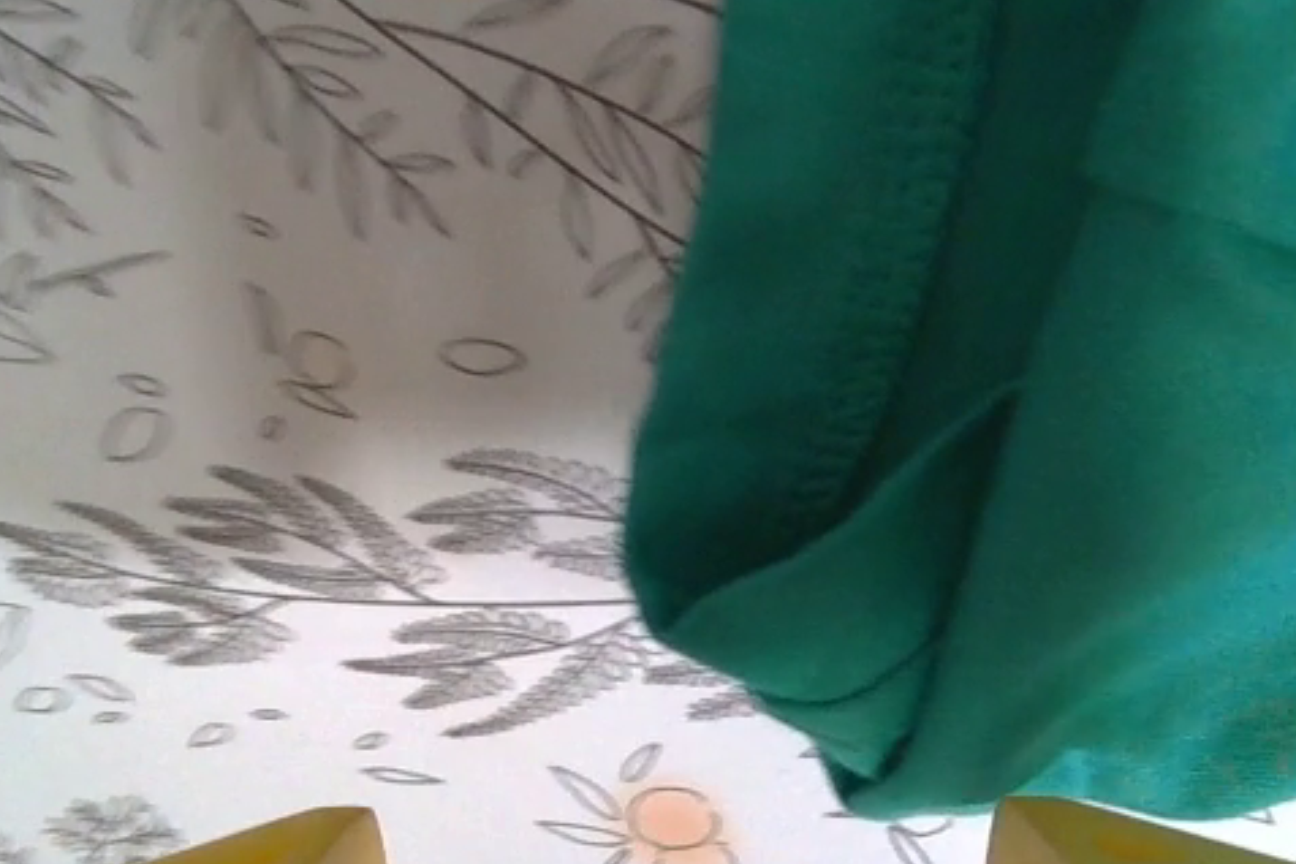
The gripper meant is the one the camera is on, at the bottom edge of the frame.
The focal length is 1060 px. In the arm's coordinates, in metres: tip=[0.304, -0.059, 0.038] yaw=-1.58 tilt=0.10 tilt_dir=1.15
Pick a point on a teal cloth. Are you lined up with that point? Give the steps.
Teal cloth: at (1082, 457)
Going straight down, the gripper lands at: (705, 677)
Offset right in the image ≈ 0.032 m
Offset up in the image ≈ 0.034 m
Image right, in the arm's axes = (cos(yaw), sin(yaw)) = (cos(-1.58), sin(-1.58)) = (-0.009, -1.000)
Image up, in the arm's axes = (-sin(yaw), cos(yaw)) = (1.000, -0.009)
Move = offset right · image right + offset up · image up = 0.032 · (-0.009, -1.000) + 0.034 · (1.000, -0.009) = (0.034, -0.032) m
Target = tip + move = (0.304, -0.059) + (0.034, -0.032) = (0.338, -0.091) m
Length of the move = √(0.034² + (-0.032)²) = 0.047 m
Lined up (within 0.02 m)? 0.047 ≥ 0.02, so no
